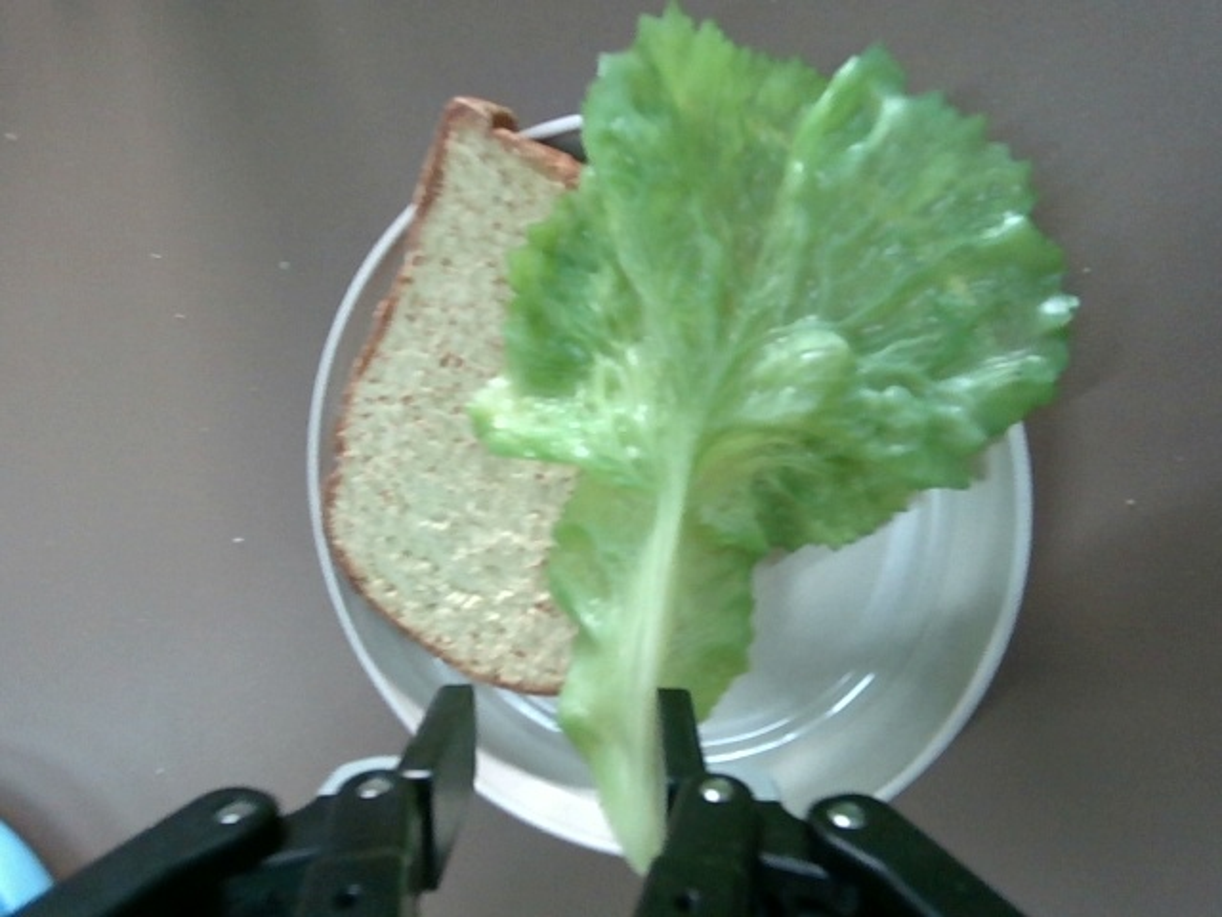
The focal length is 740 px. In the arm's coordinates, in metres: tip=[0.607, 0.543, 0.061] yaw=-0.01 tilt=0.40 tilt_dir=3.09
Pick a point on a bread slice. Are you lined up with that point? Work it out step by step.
Bread slice: at (430, 459)
Spot straight below the gripper: (603, 695)
Gap right in the picture ~ -0.054 m
Gap up in the picture ~ 0.056 m
Picture right, in the arm's axes = (cos(yaw), sin(yaw)) = (cos(-0.01), sin(-0.01)) = (1.000, -0.010)
Picture up, in the arm's axes = (-sin(yaw), cos(yaw)) = (0.010, 1.000)
Move = gap right * picture right + gap up * picture up = -0.054 * (1.000, -0.010) + 0.056 * (0.010, 1.000) = (-0.053, 0.057) m
Goal = tip + move = (0.607, 0.543) + (-0.053, 0.057) = (0.554, 0.600) m
Length of the move = sqrt((-0.053)**2 + 0.057**2) = 0.078 m
Lined up (within 0.02 m)? 0.078 >= 0.02, so no
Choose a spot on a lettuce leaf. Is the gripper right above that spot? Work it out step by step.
Lettuce leaf: at (804, 363)
Spot straight below the gripper: (603, 695)
Gap right in the picture ~ 0.048 m
Gap up in the picture ~ 0.080 m
Picture right, in the arm's axes = (cos(yaw), sin(yaw)) = (cos(-0.01), sin(-0.01)) = (1.000, -0.010)
Picture up, in the arm's axes = (-sin(yaw), cos(yaw)) = (0.010, 1.000)
Move = gap right * picture right + gap up * picture up = 0.048 * (1.000, -0.010) + 0.080 * (0.010, 1.000) = (0.049, 0.080) m
Goal = tip + move = (0.607, 0.543) + (0.049, 0.080) = (0.656, 0.623) m
Length of the move = sqrt(0.049**2 + 0.080**2) = 0.094 m
Lined up (within 0.02 m)? 0.094 >= 0.02, so no
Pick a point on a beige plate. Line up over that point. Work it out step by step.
Beige plate: at (919, 650)
Spot straight below the gripper: (603, 695)
Gap right in the picture ~ 0.072 m
Gap up in the picture ~ 0.011 m
Picture right, in the arm's axes = (cos(yaw), sin(yaw)) = (cos(-0.01), sin(-0.01)) = (1.000, -0.010)
Picture up, in the arm's axes = (-sin(yaw), cos(yaw)) = (0.010, 1.000)
Move = gap right * picture right + gap up * picture up = 0.072 * (1.000, -0.010) + 0.011 * (0.010, 1.000) = (0.072, 0.010) m
Goal = tip + move = (0.607, 0.543) + (0.072, 0.010) = (0.679, 0.553) m
Length of the move = sqrt(0.072**2 + 0.010**2) = 0.073 m
Already lined up (within 0.02 m)? 0.073 >= 0.02, so no
